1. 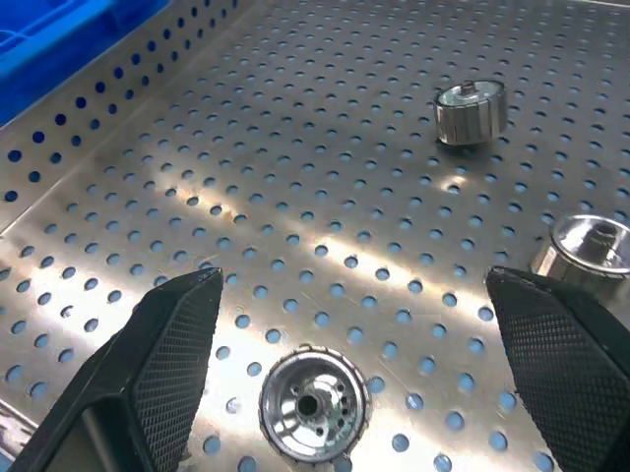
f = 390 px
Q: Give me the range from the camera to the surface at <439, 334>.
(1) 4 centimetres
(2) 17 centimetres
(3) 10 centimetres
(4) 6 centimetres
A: 2
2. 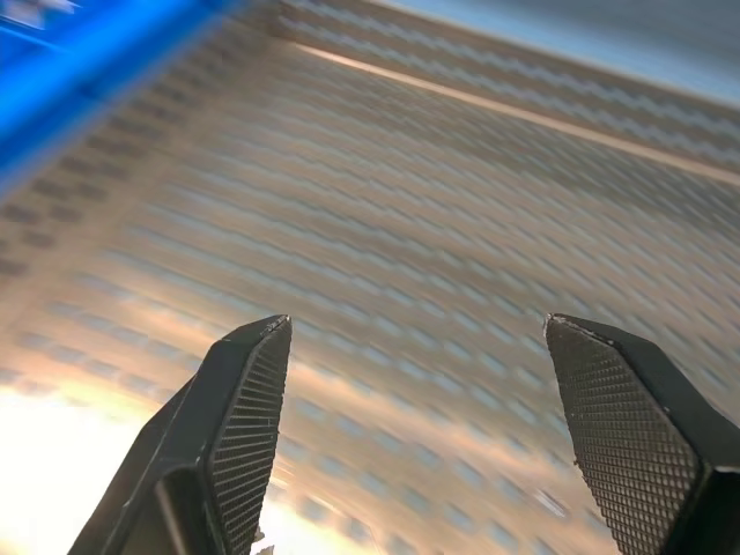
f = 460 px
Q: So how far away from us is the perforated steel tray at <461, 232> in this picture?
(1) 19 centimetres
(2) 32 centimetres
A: 2
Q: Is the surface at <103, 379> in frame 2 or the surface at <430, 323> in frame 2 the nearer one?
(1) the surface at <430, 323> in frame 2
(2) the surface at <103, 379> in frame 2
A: 2
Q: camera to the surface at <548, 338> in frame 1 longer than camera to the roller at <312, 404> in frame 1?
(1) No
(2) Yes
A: 1
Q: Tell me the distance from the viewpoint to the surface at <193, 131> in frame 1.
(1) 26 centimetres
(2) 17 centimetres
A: 1
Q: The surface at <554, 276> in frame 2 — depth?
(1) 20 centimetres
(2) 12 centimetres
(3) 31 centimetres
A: 3
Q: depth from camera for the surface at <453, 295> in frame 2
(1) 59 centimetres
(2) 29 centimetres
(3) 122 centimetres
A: 2
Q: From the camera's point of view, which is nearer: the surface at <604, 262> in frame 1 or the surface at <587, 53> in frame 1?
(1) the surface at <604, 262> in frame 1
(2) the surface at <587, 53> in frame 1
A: 1
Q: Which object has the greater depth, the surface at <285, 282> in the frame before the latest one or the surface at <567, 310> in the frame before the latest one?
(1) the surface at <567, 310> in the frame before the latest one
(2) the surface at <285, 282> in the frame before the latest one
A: 2
